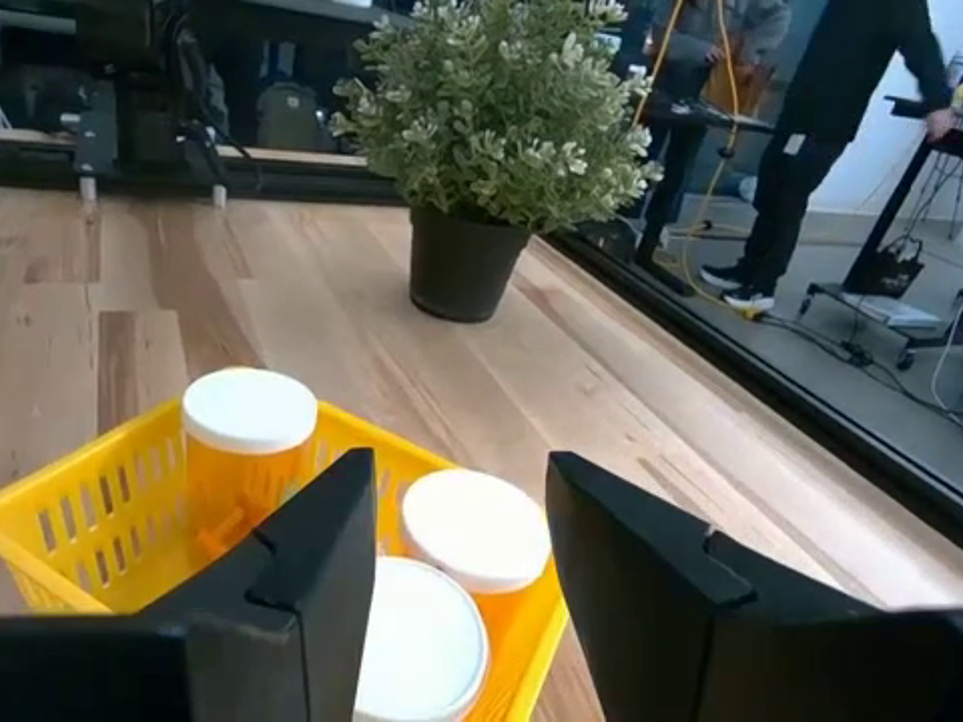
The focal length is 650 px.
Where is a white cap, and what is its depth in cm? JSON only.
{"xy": [247, 404], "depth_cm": 21.9}
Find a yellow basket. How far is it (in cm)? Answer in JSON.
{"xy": [83, 524], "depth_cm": 20.8}
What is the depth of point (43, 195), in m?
0.53
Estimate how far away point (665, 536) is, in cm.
7.3
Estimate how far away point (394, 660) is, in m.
0.15
